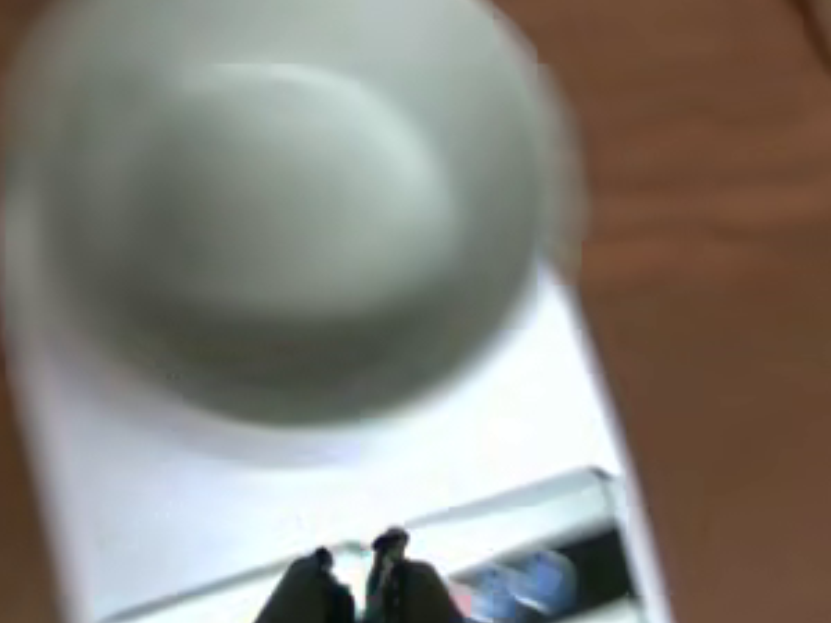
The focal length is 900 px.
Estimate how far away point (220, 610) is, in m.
0.223
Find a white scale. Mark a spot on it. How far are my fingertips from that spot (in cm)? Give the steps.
Where the fingertips would meet: pixel (357, 614), depth ≈ 9.5 cm
White scale: pixel (189, 499), depth ≈ 22.7 cm
Forward = object depth - fingertip depth = 22.7 - 9.5 = 13.2 cm
Right of the fingertips ≈ -4.4 cm
Down from the fingertips ≈ 1.8 cm
Distance = √(forward² + right² + down²) = √(13.2² + (-4.4)² + 1.8²) = 14.0 cm
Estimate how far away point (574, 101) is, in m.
0.316
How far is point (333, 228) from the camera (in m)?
0.239
